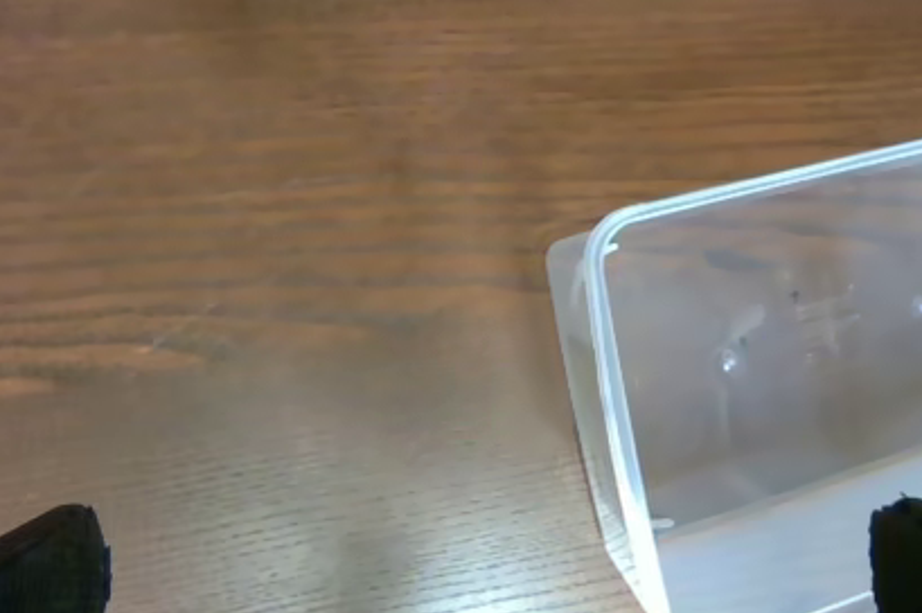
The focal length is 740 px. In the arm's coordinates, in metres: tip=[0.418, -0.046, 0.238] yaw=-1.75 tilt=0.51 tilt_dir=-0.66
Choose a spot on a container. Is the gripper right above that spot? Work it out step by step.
Container: at (916, 321)
Where the gripper would land: (381, 349)
Gap right in the image ≈ 0.292 m
Gap up in the image ≈ 0.010 m
Image right, in the arm's axes = (cos(yaw), sin(yaw)) = (cos(-1.75), sin(-1.75)) = (-0.178, -0.984)
Image up, in the arm's axes = (-sin(yaw), cos(yaw)) = (0.984, -0.178)
Move = gap right × image right + gap up × image up = 0.292 × (-0.178, -0.984) + 0.010 × (0.984, -0.178) = (-0.042, -0.289) m
Target = tip + move = (0.418, -0.046) + (-0.042, -0.289) = (0.376, -0.335) m
Length of the move = √((-0.042)² + (-0.289)²) = 0.292 m
Lined up (within 0.02 m)? 0.292 ≥ 0.02, so no
